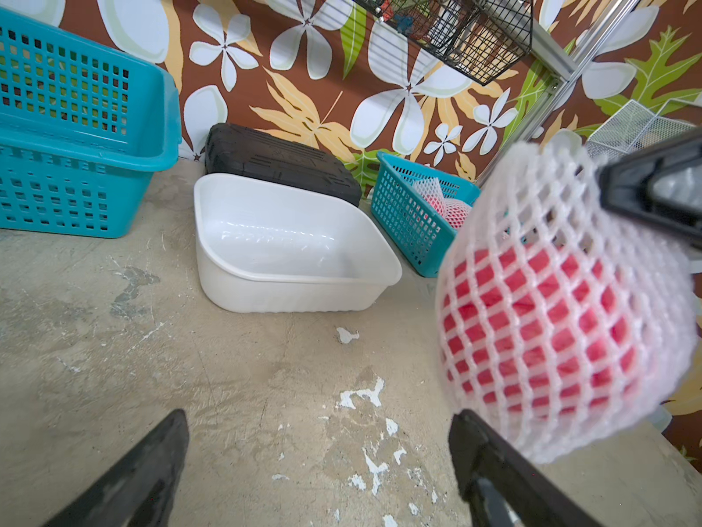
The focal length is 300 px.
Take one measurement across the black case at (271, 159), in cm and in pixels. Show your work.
Real size ≈ 23.8 cm
Endpoints: (206, 145), (353, 178)
Size in pixels = √((353 − 206)² + (178 − 145)²) = 151 px
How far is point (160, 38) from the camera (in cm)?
39.6
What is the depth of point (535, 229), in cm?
11.5
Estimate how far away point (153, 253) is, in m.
0.309
